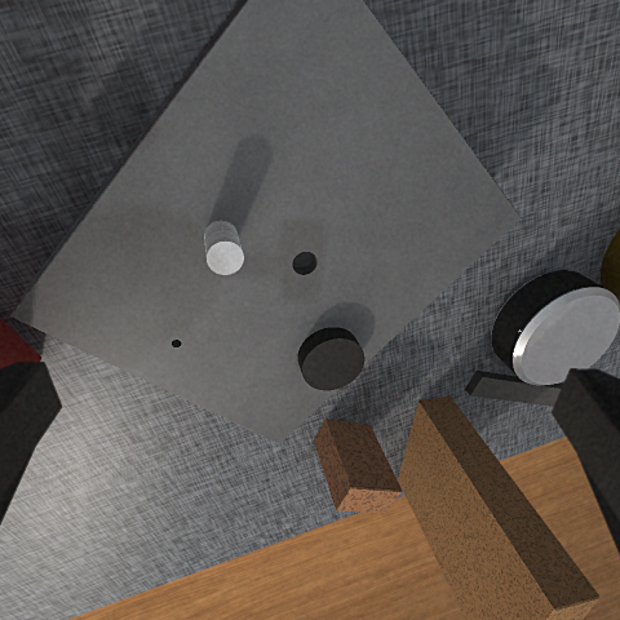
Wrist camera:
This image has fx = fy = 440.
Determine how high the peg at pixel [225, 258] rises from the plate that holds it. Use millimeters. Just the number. 24
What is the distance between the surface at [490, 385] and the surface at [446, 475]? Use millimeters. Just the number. 83
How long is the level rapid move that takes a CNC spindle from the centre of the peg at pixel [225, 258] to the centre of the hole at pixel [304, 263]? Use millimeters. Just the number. 44
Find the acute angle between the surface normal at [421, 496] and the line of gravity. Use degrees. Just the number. 90
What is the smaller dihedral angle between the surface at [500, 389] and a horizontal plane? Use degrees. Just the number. 0
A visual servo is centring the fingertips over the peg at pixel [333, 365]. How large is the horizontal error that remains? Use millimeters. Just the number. 103
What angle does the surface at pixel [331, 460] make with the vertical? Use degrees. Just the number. 0
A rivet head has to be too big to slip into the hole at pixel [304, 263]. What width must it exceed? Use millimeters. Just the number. 13
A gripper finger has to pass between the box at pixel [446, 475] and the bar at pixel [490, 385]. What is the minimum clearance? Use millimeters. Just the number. 13
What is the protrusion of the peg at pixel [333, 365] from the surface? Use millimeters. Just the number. 11
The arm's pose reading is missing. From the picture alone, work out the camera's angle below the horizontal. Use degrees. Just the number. 55
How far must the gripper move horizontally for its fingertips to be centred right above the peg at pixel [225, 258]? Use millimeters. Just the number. 19
